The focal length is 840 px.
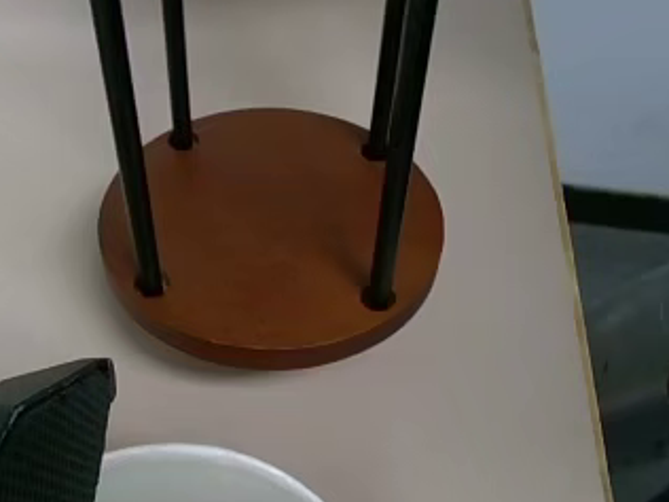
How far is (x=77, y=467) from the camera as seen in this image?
0.288 ft

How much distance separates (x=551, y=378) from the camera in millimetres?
277

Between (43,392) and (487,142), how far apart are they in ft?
0.929

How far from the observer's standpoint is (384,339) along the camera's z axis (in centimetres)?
26.8

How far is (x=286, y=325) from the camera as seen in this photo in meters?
0.259

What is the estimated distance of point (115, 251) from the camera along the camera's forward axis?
0.271 meters

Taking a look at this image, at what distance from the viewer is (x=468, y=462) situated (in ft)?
0.834

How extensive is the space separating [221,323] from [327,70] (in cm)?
14.6

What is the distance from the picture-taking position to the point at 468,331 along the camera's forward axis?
0.284 m

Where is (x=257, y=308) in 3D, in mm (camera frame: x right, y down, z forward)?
(-24, 18, 263)

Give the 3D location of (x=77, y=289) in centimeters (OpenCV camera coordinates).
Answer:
(-8.6, 1.3, 27.7)

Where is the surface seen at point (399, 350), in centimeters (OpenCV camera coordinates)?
(2.1, 3.3, 27.7)

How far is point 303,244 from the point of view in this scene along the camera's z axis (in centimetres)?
28.2

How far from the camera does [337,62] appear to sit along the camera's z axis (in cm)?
36.5

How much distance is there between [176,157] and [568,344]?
0.503 feet

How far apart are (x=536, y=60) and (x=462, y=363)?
16.7 cm

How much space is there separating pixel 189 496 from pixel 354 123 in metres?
0.191

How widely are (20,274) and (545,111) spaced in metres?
0.222
